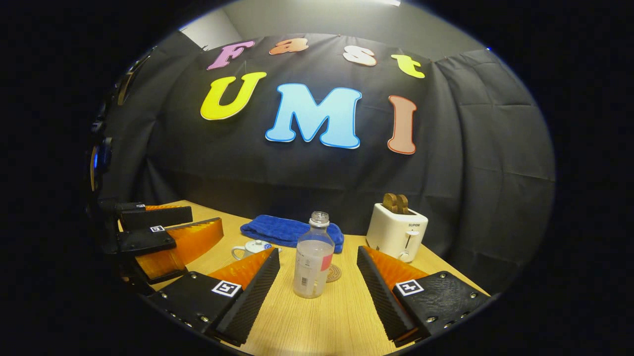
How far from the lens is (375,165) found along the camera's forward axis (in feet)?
1.873

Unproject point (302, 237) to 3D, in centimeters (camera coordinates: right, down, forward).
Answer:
(-2.3, 9.6, 22.6)

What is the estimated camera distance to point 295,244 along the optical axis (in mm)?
427

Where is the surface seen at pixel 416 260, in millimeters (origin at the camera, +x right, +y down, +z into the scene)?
(300, 275, 360)

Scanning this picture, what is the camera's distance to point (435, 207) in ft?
1.827

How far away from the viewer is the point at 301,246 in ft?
0.697

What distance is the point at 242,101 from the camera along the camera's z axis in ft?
1.746

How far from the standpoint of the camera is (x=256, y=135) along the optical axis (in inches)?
21.61

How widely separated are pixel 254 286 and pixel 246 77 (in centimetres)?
83.5

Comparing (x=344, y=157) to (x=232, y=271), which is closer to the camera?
(x=232, y=271)

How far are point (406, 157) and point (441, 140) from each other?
0.800 ft

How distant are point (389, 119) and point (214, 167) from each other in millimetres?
771

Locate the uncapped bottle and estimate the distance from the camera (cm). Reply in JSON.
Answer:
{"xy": [312, 263], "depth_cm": 20.2}

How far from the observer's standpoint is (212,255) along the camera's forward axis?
0.291 metres

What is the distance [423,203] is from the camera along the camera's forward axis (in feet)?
1.892

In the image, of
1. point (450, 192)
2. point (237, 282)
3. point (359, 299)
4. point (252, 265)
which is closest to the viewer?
point (237, 282)

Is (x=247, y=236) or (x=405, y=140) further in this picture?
(x=405, y=140)

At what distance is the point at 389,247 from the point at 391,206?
13.7 centimetres
